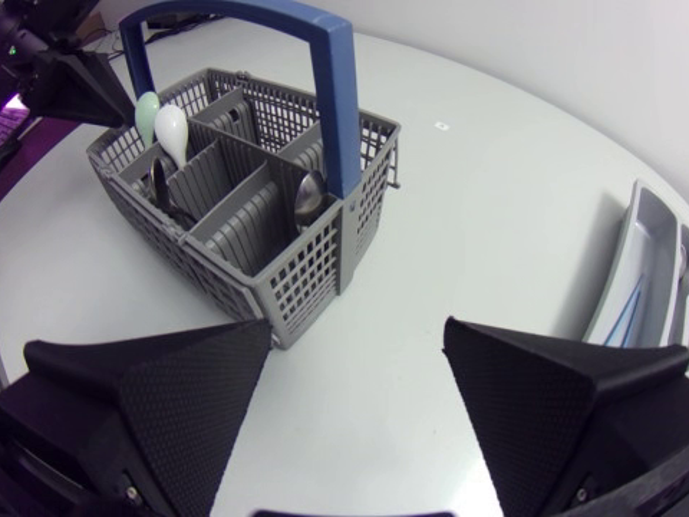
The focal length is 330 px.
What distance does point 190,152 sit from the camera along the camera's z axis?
0.829 ft

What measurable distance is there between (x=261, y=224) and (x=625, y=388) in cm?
20.7

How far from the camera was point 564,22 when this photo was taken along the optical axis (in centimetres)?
36.0

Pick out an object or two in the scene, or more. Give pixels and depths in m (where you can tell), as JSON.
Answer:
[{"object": "dark metal spoon", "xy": [306, 197], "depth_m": 0.160}, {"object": "grey drawer organizer", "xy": [661, 287]}]

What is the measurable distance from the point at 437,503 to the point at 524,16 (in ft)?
2.302

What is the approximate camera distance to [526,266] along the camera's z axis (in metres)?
0.287

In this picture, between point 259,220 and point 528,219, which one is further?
point 528,219

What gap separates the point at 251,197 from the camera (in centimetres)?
19.9

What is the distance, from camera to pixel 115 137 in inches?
8.99

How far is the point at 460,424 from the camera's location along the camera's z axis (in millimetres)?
211

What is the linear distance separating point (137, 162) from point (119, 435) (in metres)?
0.236

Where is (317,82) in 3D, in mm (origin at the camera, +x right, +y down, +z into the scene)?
(-12, -72, 121)

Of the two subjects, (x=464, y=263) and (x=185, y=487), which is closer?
(x=185, y=487)

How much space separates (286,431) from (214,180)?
19.3 centimetres

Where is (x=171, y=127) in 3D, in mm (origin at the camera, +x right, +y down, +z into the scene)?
(-134, -98, 211)

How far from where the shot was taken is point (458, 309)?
0.866ft

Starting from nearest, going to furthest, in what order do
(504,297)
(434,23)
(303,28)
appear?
1. (303,28)
2. (504,297)
3. (434,23)

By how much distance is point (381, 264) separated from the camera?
0.943 ft
